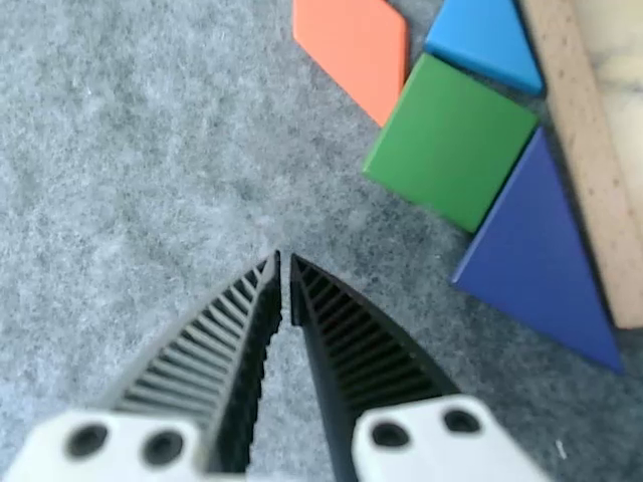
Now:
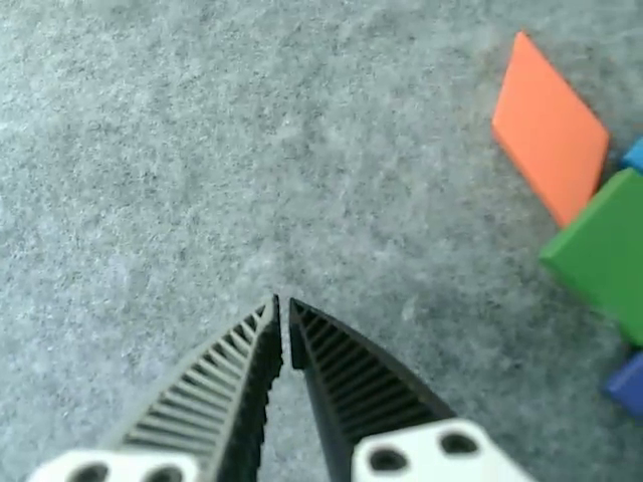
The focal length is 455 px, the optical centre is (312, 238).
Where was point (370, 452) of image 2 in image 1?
on the gripper
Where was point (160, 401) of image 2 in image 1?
on the gripper
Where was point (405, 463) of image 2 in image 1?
on the gripper
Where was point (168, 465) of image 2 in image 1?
on the gripper
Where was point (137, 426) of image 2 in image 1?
on the gripper
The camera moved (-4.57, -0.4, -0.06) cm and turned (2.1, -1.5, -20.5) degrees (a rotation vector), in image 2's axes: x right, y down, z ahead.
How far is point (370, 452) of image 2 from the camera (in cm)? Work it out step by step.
In image 1: it moves with the camera, so can't triangulate
Depth ~ 7.0 cm
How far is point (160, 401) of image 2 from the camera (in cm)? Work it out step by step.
In image 1: it moves with the camera, so can't triangulate
Depth ~ 8.7 cm
